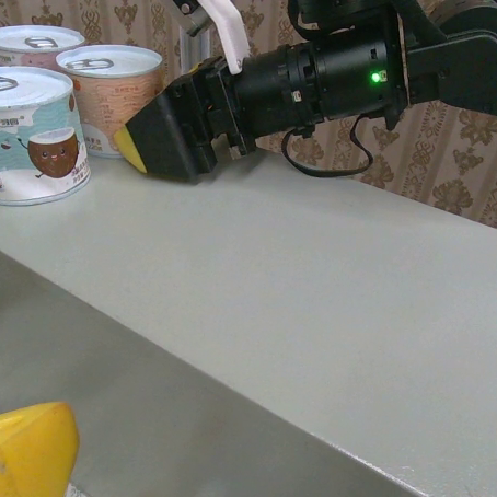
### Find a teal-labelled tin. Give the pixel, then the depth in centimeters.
(20, 136), 24.3 cm

